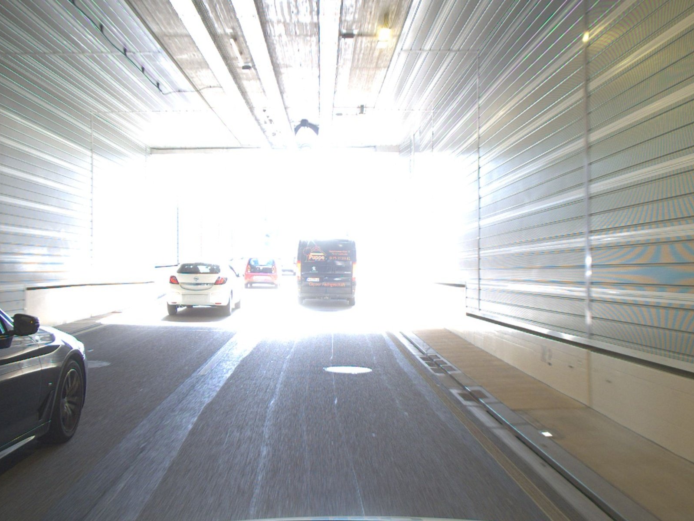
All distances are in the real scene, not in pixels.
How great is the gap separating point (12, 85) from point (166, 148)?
402 inches

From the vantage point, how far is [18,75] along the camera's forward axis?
12956 mm

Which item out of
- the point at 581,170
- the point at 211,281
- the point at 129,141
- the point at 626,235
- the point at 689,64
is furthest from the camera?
the point at 129,141

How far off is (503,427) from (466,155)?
7.63m

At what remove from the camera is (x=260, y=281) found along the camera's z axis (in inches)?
1245

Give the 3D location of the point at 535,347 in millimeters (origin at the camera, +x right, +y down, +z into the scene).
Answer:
(2465, 1082, 9212)

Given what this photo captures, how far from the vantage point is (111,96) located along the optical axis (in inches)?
609

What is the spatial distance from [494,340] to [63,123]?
10.2 m

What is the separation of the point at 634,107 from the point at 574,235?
1811 millimetres

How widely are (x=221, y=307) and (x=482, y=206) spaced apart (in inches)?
326

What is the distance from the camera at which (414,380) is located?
9.28 m

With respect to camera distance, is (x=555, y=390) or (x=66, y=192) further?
(x=66, y=192)

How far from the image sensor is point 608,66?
6.96 m

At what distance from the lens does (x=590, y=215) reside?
7394 mm

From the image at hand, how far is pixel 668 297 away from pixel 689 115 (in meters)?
1.39

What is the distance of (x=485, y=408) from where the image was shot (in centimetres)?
765

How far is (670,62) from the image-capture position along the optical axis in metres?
5.82

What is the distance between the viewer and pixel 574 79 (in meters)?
7.89

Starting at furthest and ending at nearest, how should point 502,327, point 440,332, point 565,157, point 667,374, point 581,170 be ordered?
1. point 440,332
2. point 502,327
3. point 565,157
4. point 581,170
5. point 667,374

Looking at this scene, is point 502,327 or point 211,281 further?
point 211,281

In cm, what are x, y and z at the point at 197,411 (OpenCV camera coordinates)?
(-151, 145, 706)

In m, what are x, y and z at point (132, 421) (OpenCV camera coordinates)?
(-2.02, 1.45, 6.58)

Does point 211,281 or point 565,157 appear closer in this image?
point 565,157
